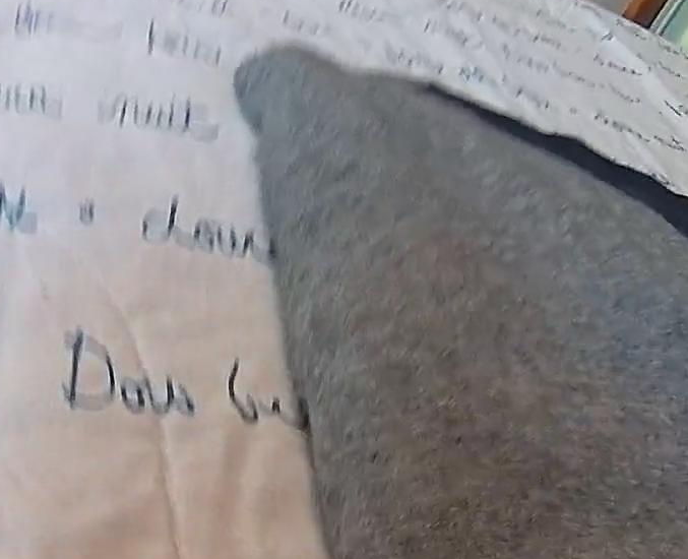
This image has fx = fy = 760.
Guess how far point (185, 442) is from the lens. 16.5 cm
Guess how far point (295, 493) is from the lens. 16.4 cm
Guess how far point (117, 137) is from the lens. 24.7 cm
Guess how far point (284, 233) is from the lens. 22.5 cm
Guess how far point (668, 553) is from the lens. 14.2 cm
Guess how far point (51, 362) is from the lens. 16.9 cm
